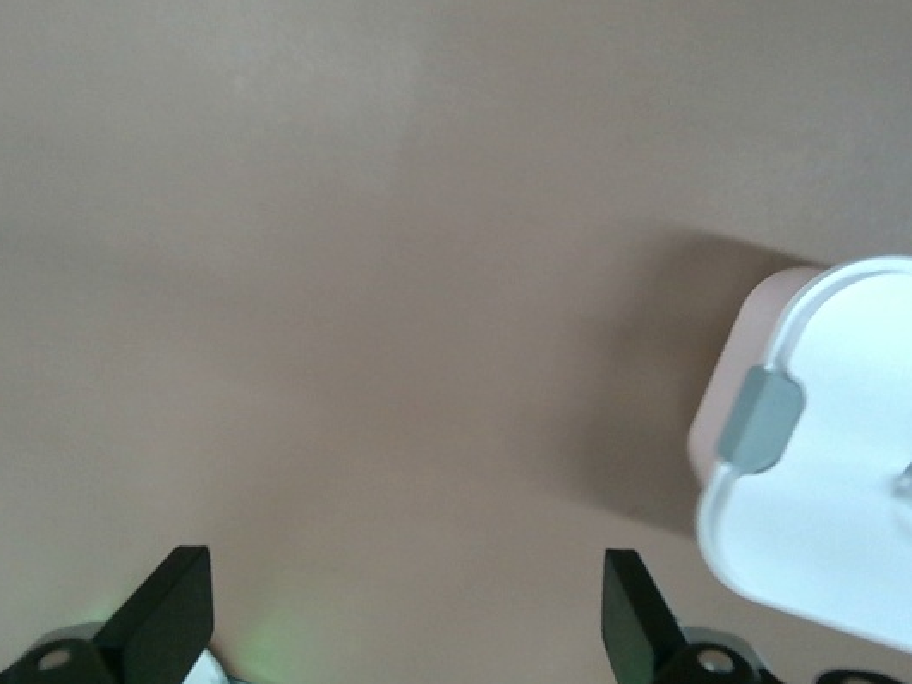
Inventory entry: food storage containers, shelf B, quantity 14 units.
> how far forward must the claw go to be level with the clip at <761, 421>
approx. 240 millimeters
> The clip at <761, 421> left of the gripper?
no
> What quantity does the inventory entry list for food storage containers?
The entry lists 14 units.
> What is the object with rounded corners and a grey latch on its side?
A lidded container
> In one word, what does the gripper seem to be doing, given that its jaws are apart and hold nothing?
Reaching
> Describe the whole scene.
A plain beige-brown surface fills most of the view, with a white-lidded, pale pink container partly visible at the right edge and casting a shadow to its left. Two black gripper fingers show at the bottom, spread apart, and there is a faint green glow near the left one.
